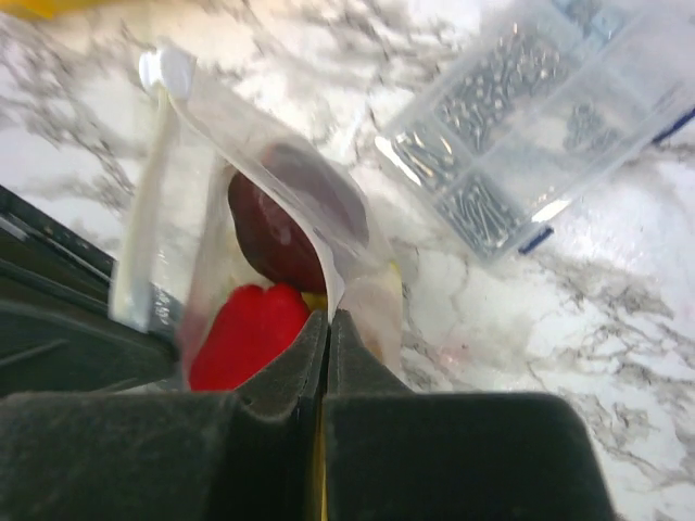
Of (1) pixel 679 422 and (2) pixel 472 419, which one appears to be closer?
(2) pixel 472 419

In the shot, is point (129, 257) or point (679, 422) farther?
point (679, 422)

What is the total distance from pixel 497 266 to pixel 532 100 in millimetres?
132

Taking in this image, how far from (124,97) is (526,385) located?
0.468 meters

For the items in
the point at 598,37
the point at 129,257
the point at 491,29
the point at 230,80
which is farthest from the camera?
the point at 230,80

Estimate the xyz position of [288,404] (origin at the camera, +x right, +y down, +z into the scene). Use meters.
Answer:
(-0.010, 0.024, 0.071)

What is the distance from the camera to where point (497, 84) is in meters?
0.334

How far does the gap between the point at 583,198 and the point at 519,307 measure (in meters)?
0.099

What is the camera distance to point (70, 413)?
3.3cm

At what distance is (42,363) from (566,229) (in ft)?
1.114

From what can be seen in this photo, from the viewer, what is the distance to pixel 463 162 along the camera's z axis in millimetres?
343

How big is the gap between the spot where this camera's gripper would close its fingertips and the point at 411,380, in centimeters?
24.5

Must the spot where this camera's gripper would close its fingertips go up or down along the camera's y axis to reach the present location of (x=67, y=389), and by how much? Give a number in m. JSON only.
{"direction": "down", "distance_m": 0.025}

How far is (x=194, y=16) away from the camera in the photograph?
1.324ft

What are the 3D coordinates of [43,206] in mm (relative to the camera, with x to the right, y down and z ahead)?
(-336, -62, 463)

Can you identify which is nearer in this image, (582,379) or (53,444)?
(53,444)

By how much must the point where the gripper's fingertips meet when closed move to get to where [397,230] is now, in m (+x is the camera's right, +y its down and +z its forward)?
(0.047, -0.047, 0.218)

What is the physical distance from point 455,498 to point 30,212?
0.580 metres

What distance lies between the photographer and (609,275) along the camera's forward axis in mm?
328

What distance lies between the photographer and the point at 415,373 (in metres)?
0.370

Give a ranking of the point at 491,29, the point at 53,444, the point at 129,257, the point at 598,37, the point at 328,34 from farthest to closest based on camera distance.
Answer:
1. the point at 328,34
2. the point at 491,29
3. the point at 598,37
4. the point at 129,257
5. the point at 53,444

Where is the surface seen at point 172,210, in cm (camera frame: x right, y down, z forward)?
(-6.6, -2.0, 15.7)

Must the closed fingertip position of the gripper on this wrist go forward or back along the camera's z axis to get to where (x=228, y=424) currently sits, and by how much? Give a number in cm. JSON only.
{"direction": "back", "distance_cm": 11.1}

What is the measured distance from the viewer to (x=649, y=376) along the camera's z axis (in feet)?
1.066

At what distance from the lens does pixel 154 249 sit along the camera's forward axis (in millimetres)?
155

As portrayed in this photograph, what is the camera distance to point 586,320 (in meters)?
0.334

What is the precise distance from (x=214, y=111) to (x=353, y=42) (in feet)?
0.842
